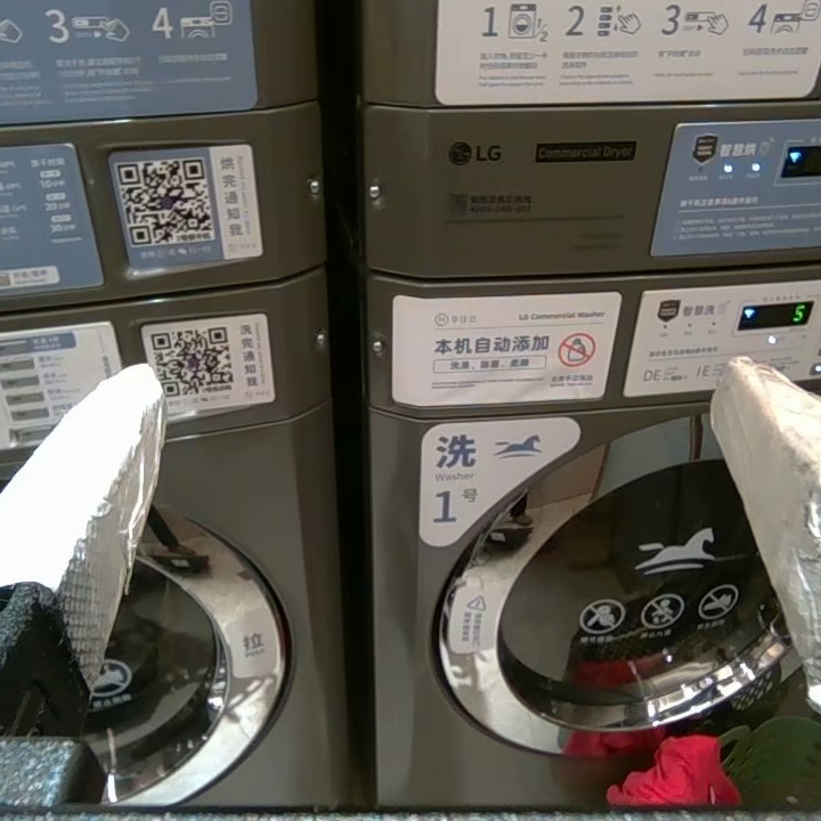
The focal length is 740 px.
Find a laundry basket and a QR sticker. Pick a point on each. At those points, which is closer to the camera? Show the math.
Laundry basket: at (785, 762), depth ≈ 101.4 cm
QR sticker: at (162, 184), depth ≈ 53.3 cm
Comparison: 53.3 < 101.4
Closer: QR sticker
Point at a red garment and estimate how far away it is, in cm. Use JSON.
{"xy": [689, 782], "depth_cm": 91.8}
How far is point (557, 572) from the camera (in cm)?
80.6
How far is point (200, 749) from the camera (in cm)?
87.7
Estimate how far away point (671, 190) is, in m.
0.569
